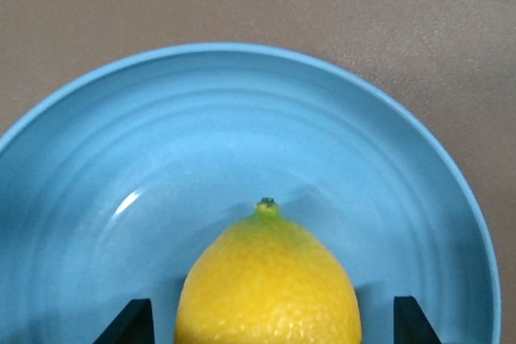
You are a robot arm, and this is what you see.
Question: As a diptych made by cutting this image in two, which panel shows the part of the blue plate at pixel [91, 210], right or left?
(A) left (B) right
Answer: (A)

Question: Of the right or left border of the picture, which does the blue plate at pixel [91, 210] sit away from?
(A) right (B) left
Answer: (A)

